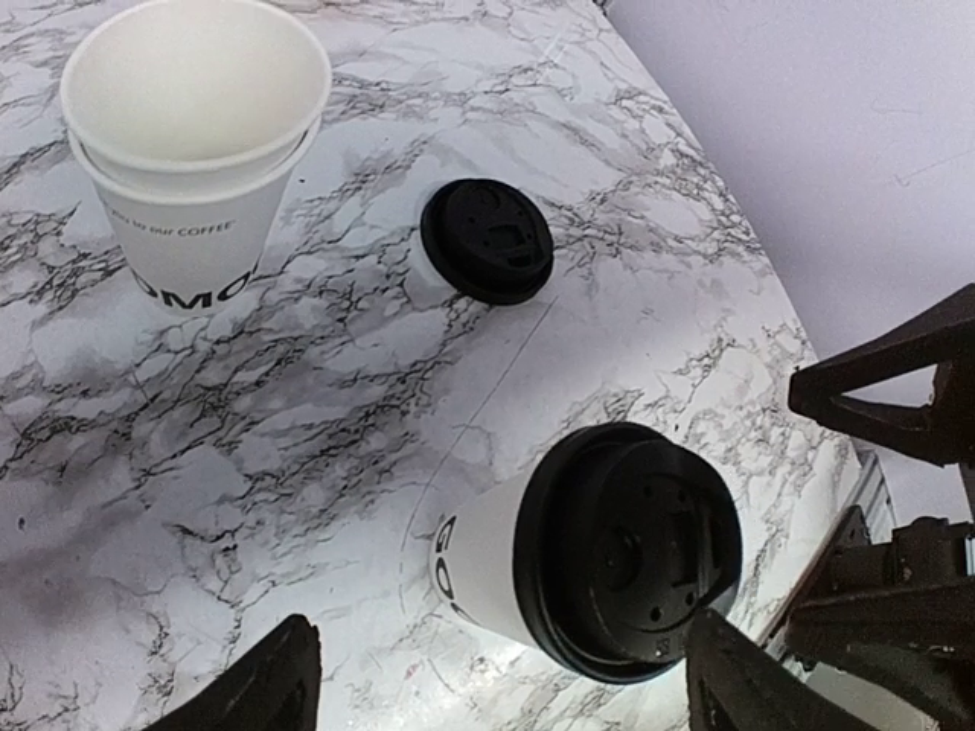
Q1. A list sorted from nearest to farthest from the camera puts the top cup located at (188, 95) before the black lid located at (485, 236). Is that order correct or wrong?
A1. correct

Q2. Viewing this image upside down (turned, not mirrored), which side of the black lid is the top cup on, left or right?
A2. right

Q3. Loading items starting from the right side of the image, is the top cup loaded after or before the black lid?
A3. after

Q4. After exchanging the positions of the black lid and the top cup, would the camera see the top cup as the more distant of the two?
A4. yes

